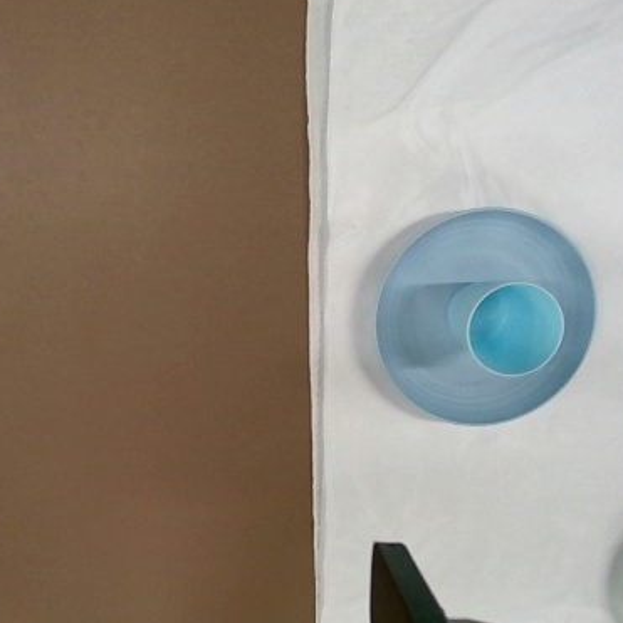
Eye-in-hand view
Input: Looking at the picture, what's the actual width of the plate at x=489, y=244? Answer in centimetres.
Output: 20 centimetres.
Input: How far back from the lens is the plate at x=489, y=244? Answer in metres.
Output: 0.58 metres.
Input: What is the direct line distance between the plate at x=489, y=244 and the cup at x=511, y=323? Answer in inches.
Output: 3 inches.
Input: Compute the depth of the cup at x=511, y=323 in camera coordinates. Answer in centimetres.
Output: 56 centimetres.
